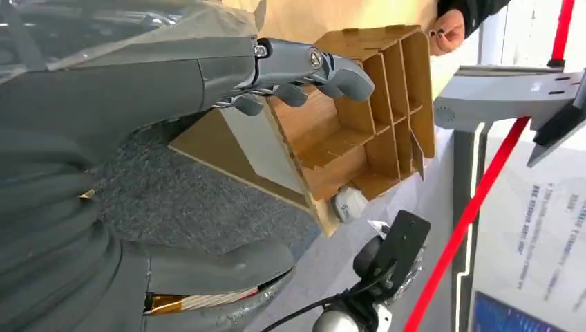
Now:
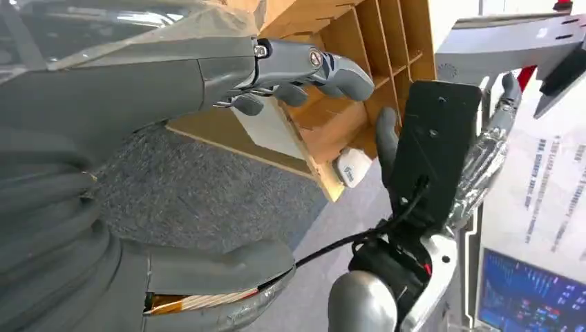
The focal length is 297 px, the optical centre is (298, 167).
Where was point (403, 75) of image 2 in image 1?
[403, 125]
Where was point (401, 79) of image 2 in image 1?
[401, 129]
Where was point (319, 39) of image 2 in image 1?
hidden
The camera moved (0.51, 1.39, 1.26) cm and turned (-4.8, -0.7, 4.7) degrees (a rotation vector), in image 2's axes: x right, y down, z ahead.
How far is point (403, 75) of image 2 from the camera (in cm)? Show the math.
Match in image 1: (403, 125)
Lens distortion: small
Without the rotation = (403, 125) rotated by (4.8, 0.7, -4.7) degrees = (404, 90)
Parallax in y = 90 - 75 = 15 px
Pixels from centre = 90 - 167 = -77 px
Depth = (focal length * move down - pixels from centre * move ahead) / parallax = (297 * 1.39 - (-77) * 1.26) / 15 = (412.83 - (-97.02)) / 15 = 509.85 / 15 = 34.0 cm
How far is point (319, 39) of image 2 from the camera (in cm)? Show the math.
Match in image 1: hidden, so can't triangulate
Depth by eye: about 32.3 cm
